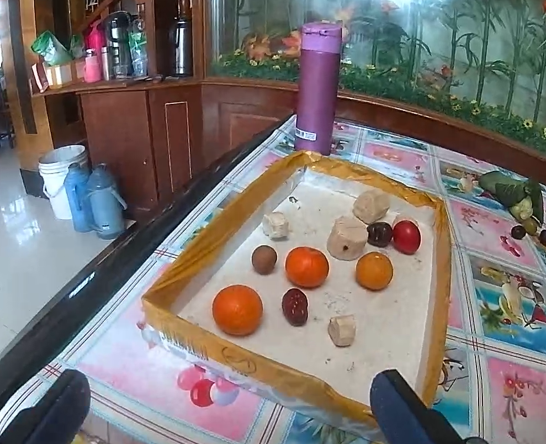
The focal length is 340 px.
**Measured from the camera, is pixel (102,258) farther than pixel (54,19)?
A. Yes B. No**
B. No

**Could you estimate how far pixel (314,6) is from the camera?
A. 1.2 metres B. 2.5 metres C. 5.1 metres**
A. 1.2 metres

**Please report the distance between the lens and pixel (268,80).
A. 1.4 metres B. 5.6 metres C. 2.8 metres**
A. 1.4 metres

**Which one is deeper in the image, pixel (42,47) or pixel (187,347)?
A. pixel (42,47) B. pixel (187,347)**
A. pixel (42,47)

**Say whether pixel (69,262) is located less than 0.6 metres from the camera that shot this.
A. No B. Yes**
A. No

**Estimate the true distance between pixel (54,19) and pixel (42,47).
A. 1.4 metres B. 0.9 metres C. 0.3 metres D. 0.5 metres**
C. 0.3 metres

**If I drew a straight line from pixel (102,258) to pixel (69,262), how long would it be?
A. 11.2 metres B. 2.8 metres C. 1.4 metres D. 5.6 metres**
C. 1.4 metres

